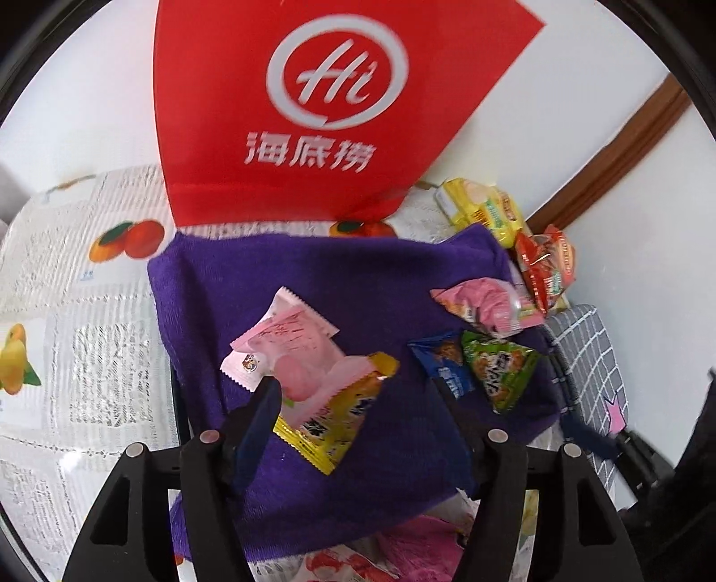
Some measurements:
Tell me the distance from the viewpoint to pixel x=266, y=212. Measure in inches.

That's 9.0 in.

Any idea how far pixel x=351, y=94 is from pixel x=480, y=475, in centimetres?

Best guess: 20.0 cm.

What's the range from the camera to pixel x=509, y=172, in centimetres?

Estimated at 39.5 cm.

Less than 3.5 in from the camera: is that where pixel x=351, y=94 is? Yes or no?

no

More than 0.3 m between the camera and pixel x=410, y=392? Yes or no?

no

